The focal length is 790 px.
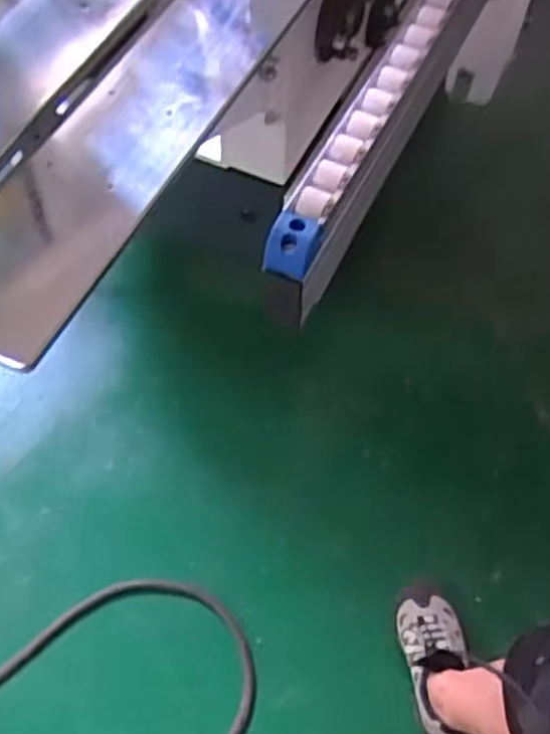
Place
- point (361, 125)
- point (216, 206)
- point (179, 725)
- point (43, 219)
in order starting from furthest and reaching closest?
point (43, 219) → point (179, 725) → point (216, 206) → point (361, 125)

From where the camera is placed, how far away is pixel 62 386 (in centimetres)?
159.3

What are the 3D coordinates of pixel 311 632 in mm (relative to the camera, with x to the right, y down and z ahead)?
(69, 503, 1505)

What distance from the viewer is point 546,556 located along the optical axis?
1.55 m

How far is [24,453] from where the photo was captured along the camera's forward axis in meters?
1.56

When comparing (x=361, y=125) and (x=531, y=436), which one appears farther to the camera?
(x=531, y=436)

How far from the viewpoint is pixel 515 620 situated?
59.40 inches

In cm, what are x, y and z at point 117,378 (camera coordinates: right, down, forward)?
(-32.2, 2.3, 162.7)

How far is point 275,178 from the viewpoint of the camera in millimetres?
1243

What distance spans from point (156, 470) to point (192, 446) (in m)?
0.08

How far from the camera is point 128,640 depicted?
1.42m

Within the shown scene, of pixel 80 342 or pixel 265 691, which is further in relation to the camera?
pixel 80 342

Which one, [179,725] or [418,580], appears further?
[418,580]

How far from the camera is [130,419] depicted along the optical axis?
158.3cm

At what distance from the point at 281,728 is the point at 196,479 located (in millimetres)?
477

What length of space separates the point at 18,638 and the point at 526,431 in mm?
1070

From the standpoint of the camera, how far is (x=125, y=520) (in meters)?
1.54

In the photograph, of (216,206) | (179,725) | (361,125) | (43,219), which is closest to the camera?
(361,125)

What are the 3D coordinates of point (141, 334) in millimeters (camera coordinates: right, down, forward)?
(-280, -69, 1670)

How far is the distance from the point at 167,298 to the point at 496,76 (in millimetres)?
934

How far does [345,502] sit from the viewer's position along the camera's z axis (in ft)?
5.15

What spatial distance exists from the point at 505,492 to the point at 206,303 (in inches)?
29.00

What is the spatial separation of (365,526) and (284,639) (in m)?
0.26
